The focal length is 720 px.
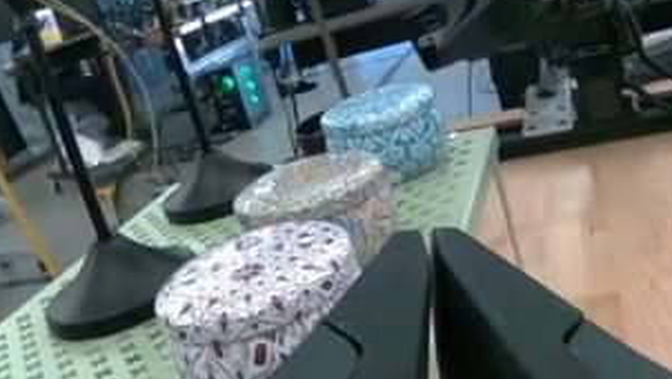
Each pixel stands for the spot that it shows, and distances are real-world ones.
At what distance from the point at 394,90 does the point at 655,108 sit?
0.428 m

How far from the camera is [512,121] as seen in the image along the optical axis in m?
0.813

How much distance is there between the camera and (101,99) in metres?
4.529

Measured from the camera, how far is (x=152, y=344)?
0.283 m

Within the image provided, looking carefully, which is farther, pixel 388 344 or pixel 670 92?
pixel 670 92

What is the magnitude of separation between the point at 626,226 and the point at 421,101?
257 mm

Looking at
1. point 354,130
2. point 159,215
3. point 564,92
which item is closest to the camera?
point 354,130

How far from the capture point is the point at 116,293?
12.13 inches

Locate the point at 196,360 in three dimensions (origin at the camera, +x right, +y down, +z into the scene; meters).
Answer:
(-0.039, 0.047, 0.206)

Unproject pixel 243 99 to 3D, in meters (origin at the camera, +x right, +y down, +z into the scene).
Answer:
(-0.614, -0.609, 4.801)

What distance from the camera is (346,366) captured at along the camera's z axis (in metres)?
0.066

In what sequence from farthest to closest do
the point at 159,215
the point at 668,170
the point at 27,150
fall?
the point at 27,150, the point at 668,170, the point at 159,215

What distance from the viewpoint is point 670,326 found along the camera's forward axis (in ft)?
1.390

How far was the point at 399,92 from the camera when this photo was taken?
0.392 meters

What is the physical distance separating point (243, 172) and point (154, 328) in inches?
5.54

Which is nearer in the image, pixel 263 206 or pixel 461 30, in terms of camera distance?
pixel 263 206

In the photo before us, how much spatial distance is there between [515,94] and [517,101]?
0.43 inches

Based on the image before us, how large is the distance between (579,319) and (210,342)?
143 mm

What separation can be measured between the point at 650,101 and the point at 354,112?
17.63 inches

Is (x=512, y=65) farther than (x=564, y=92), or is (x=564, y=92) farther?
(x=512, y=65)

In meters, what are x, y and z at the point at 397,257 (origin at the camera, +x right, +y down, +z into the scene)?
(0.008, 0.009, 0.094)

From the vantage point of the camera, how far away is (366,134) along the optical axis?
1.231ft

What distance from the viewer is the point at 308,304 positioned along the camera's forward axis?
200 mm
